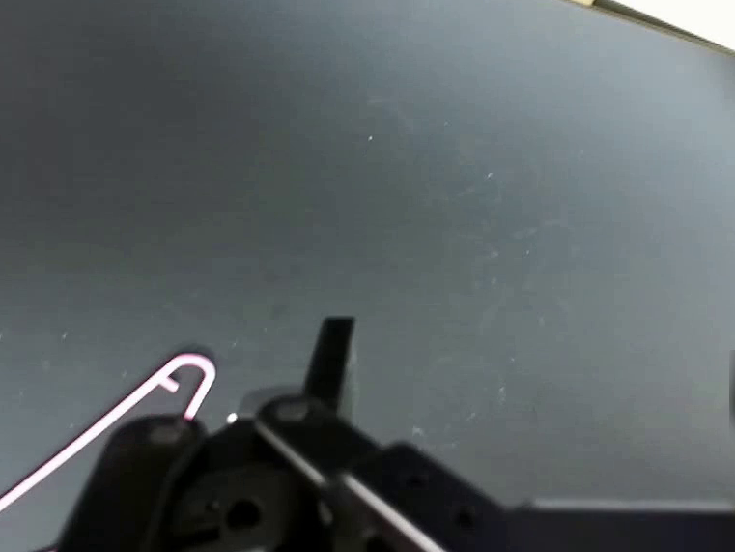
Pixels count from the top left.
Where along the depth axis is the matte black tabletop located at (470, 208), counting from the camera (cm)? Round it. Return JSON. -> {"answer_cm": 56}
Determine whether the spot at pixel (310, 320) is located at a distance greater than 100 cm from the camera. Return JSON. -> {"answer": false}
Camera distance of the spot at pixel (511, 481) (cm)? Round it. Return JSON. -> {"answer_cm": 73}
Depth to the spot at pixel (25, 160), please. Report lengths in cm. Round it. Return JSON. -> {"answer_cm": 50}
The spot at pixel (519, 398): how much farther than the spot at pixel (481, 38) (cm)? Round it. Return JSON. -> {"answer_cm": 18}
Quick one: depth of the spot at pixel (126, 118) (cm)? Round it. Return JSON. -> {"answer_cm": 49}
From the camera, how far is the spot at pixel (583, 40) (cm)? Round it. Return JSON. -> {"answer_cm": 50}
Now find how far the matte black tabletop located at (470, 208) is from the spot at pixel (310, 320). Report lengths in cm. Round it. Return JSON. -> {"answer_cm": 16}
